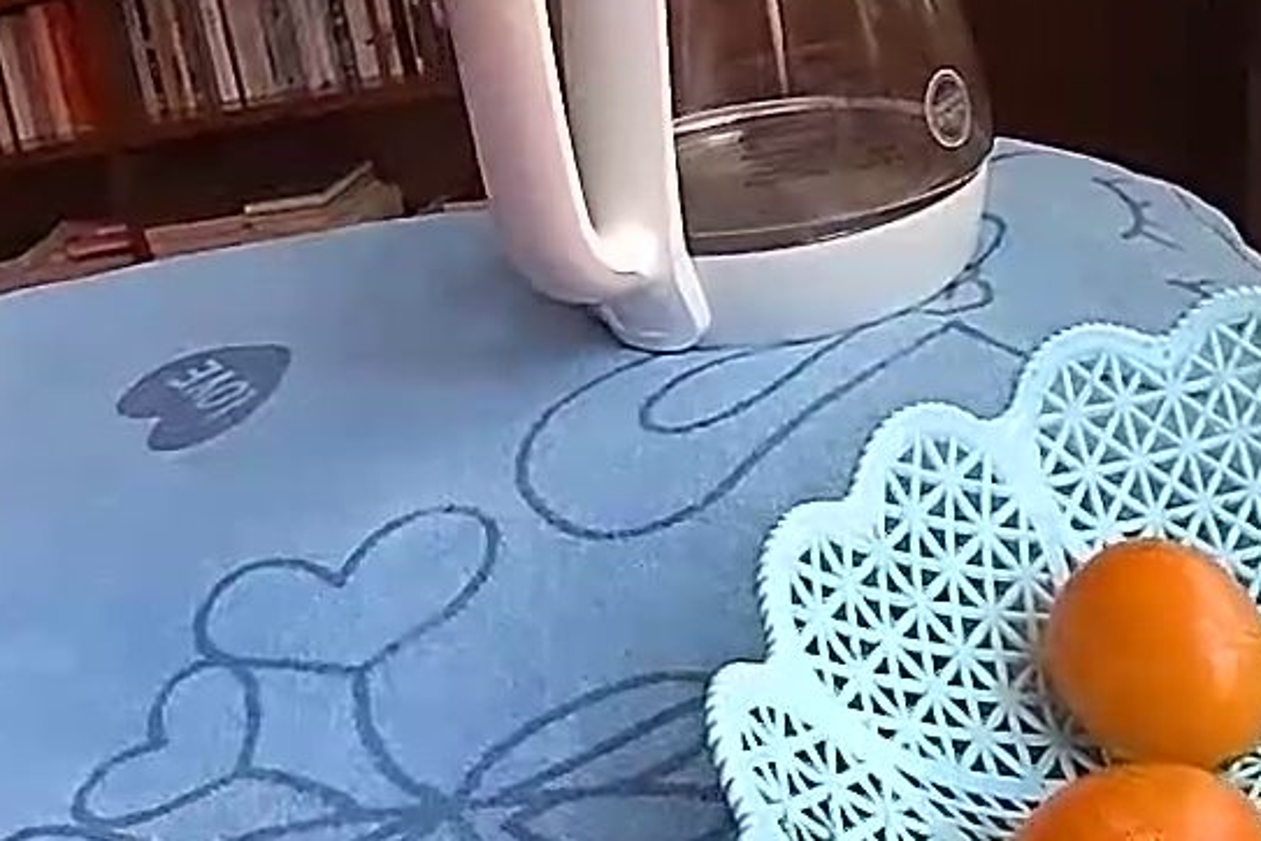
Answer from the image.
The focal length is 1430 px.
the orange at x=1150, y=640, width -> Approx. 36 millimeters
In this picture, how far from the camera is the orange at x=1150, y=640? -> Approx. 229 millimeters
